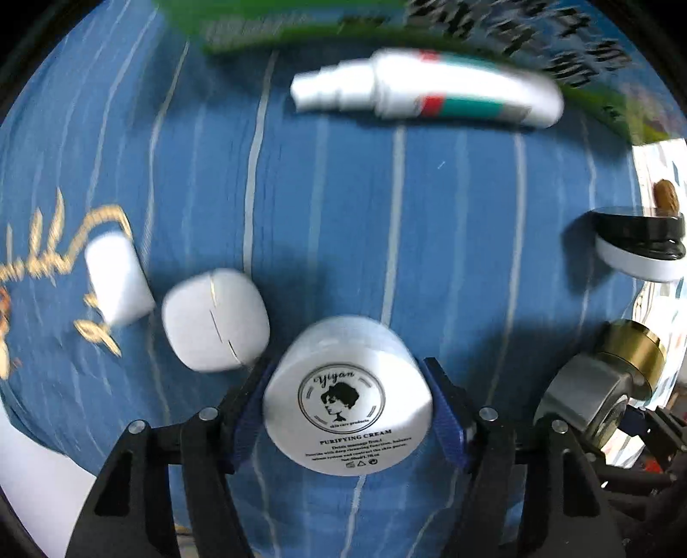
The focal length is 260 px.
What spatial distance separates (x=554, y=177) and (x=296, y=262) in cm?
15.2

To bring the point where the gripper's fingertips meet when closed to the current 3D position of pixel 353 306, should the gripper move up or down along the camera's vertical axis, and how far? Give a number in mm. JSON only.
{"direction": "up", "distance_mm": 27}

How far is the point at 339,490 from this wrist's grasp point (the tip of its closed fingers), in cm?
10.4

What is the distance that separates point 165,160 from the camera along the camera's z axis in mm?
106

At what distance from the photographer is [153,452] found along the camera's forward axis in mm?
55

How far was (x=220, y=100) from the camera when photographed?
10.0 cm

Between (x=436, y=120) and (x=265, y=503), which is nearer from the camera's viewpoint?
(x=436, y=120)

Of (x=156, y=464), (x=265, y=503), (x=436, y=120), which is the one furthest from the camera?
(x=265, y=503)

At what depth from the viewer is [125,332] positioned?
12.4cm

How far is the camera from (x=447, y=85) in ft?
0.257

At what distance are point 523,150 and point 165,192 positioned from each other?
19.3 centimetres

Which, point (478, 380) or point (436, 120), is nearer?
point (436, 120)

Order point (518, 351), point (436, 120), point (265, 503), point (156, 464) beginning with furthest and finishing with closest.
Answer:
1. point (265, 503)
2. point (518, 351)
3. point (436, 120)
4. point (156, 464)

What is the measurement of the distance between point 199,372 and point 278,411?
0.231 feet

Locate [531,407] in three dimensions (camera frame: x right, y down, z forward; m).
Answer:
(0.127, 0.080, 0.132)

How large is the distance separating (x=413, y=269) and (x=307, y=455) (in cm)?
9.3

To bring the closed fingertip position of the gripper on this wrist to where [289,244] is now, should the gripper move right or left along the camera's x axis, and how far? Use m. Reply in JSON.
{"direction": "left", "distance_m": 0.024}

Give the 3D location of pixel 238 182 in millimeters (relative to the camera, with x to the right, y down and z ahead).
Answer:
(-50, -50, 109)

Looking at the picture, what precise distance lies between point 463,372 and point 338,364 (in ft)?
0.260

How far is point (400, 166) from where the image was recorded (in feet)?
0.354

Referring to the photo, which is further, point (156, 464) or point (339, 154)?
point (339, 154)

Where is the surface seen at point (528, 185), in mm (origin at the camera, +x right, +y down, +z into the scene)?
(98, -56, 107)

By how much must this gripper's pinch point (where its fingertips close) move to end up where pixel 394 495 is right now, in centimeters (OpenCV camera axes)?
(3.6, 11.3, 1.4)

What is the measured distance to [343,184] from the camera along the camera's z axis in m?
0.110

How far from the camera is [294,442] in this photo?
91mm

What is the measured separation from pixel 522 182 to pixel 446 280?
70mm

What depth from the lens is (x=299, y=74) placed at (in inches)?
3.85
